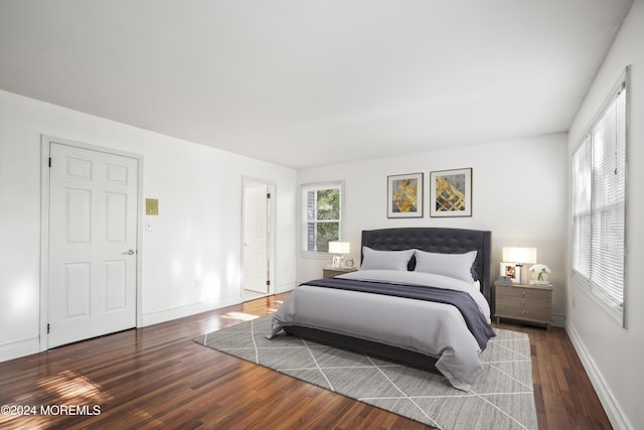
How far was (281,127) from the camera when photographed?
13.3 feet

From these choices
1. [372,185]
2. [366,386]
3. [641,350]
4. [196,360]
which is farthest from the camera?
[372,185]

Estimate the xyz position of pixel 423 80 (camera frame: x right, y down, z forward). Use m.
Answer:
(0.85, -1.13, 2.75)

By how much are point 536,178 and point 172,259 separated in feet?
16.7

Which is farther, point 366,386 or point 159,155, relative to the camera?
point 159,155

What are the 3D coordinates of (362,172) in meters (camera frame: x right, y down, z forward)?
(0.74, -0.77, 5.95)

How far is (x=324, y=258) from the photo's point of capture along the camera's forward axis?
20.8ft

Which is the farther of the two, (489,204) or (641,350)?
(489,204)

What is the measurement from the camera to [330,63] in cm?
250

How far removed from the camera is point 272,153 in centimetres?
539

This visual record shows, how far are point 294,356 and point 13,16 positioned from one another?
3221mm

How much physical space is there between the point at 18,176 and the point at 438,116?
14.1ft

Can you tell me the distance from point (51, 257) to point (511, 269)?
544cm

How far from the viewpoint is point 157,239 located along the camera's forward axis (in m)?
4.33

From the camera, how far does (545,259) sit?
4.36 meters

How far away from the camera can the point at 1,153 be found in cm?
304

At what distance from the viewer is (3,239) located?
3.04 m

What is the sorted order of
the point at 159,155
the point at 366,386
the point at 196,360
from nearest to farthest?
the point at 366,386, the point at 196,360, the point at 159,155

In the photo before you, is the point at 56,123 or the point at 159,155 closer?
the point at 56,123

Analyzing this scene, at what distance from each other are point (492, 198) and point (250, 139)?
3578 millimetres

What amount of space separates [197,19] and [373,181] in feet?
13.9

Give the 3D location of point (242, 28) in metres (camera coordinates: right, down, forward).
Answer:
(-0.51, -1.18, 2.07)

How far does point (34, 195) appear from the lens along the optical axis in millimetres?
3250
